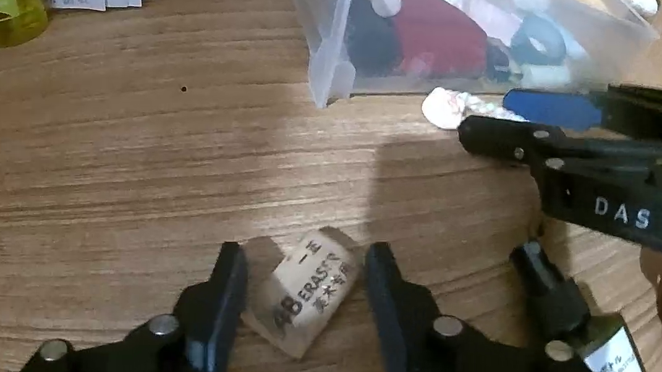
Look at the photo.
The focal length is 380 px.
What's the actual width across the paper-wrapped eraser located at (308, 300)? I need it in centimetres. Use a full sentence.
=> The width of the paper-wrapped eraser located at (308, 300) is 2.6 cm.
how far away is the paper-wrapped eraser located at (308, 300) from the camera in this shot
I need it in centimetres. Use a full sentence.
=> From the viewpoint of this photo, the paper-wrapped eraser located at (308, 300) is 12.1 cm away.
